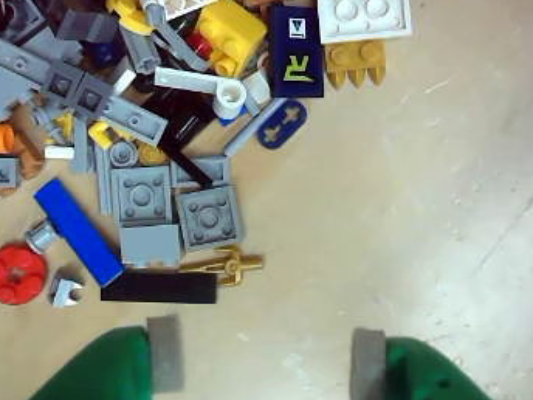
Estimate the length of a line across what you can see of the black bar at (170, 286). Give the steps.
True size ~ 2.9 cm
Endpoints: (107, 285), (216, 288)
Apparent size = sqrt((216 - 107)**2 + (288 - 285)**2) = 109 px
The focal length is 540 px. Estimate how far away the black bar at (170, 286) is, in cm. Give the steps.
Distance from the camera = focal length * true size / apparent size = 540 * 2.9 / 109 = 14.4 cm
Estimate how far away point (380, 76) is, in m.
0.145
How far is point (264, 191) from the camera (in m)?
0.147
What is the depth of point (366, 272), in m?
0.149
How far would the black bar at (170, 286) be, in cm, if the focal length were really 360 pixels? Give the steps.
Distance from the camera = focal length * true size / apparent size = 360 * 2.9 / 109 = 9.6 cm
